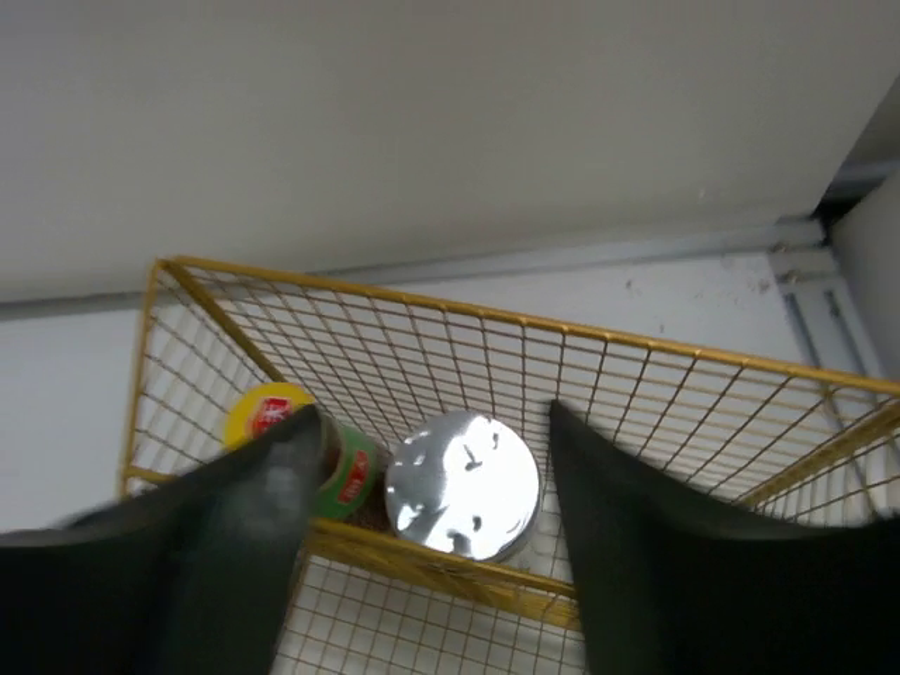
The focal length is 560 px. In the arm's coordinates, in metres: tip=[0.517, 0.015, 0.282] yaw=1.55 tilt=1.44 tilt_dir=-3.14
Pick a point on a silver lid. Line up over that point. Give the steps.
Silver lid: at (463, 485)
Spot straight below the gripper: (463, 485)
Error right in the image ≈ 0.000 m
Error up in the image ≈ 0.000 m
Image right, in the arm's axes = (cos(yaw), sin(yaw)) = (cos(1.55), sin(1.55)) = (0.021, 1.000)
Image up, in the arm's axes = (-sin(yaw), cos(yaw)) = (-1.000, 0.021)
Move = error right · image right + error up · image up = 0.000 · (0.021, 1.000) + 0.000 · (-1.000, 0.021) = (0.000, 0.000) m
New position = tip + move = (0.517, 0.015) + (0.000, 0.000) = (0.517, 0.015) m
Distance to move = √(0.000² + 0.000²) = 0.000 m
Lined up to begin with (within 0.02 m)? 0.000 < 0.02, so yes
